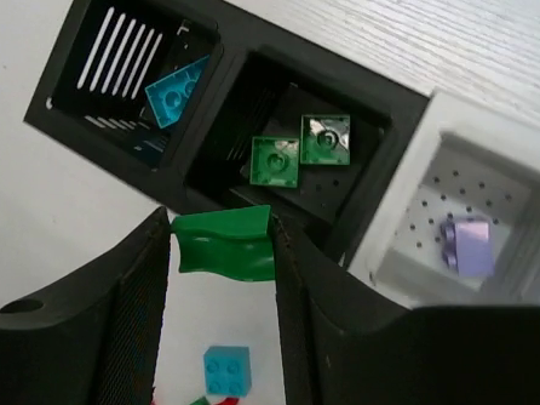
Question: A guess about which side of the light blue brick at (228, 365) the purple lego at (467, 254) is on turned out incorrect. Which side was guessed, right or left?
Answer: Left.

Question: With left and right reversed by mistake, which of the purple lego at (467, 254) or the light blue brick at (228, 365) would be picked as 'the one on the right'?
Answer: The light blue brick.

